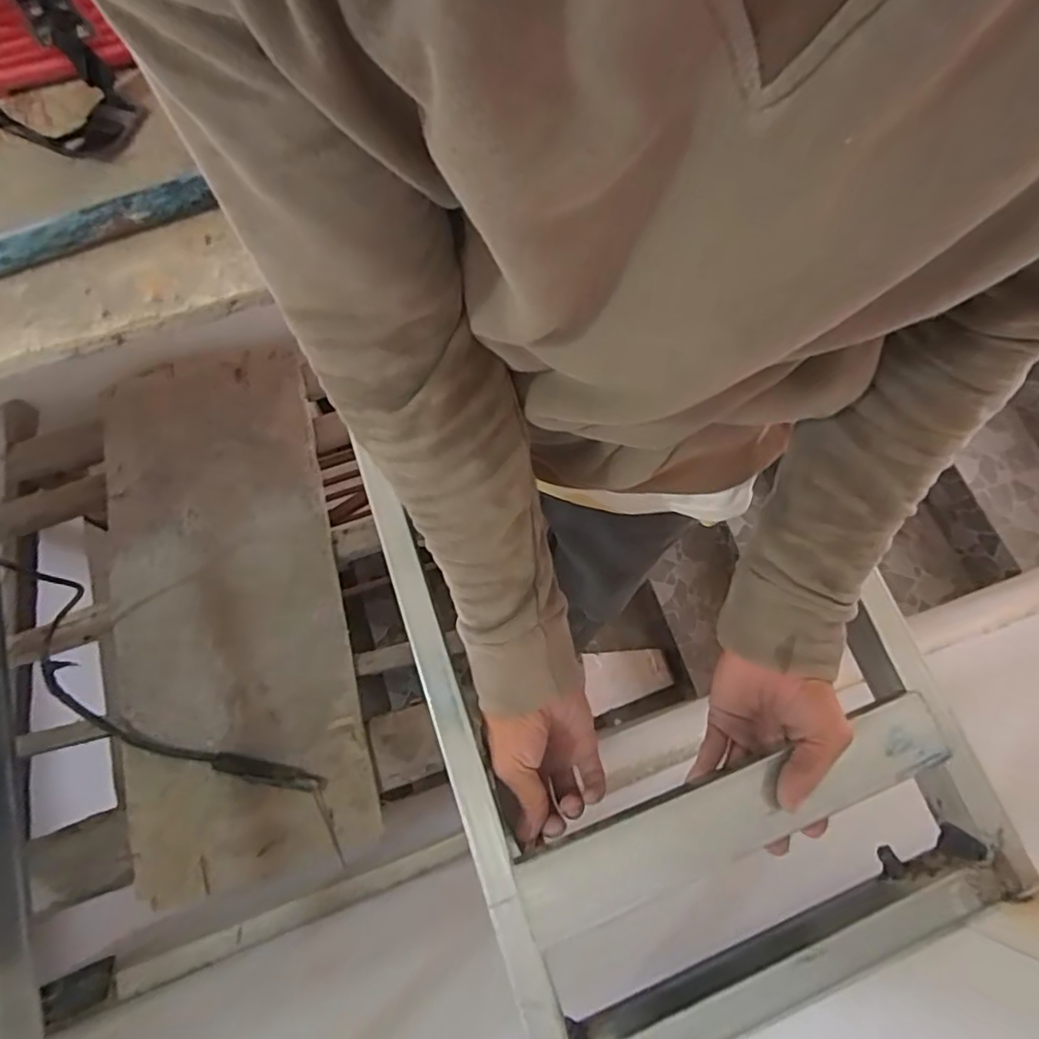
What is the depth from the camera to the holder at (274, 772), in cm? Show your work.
Opposite edges: (212, 760), (322, 784)
Actual size across the line of sight ≈ 21.1 cm
Size in pixels = √((322 − 212)² + (784 − 760)²) = 113 px
Focal length ≈ 600 px
Distance = focal length × actual size / size in pixels = 600 × 21.1 / 113 = 112.0 cm
